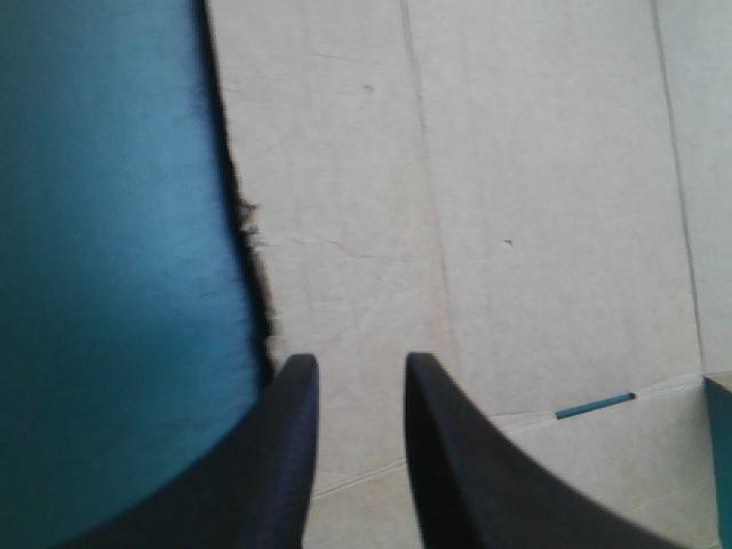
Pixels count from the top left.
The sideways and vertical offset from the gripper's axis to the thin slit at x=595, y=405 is 123 millimeters to the right and 113 millimeters down.
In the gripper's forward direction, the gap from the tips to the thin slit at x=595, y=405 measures 149 millimeters.
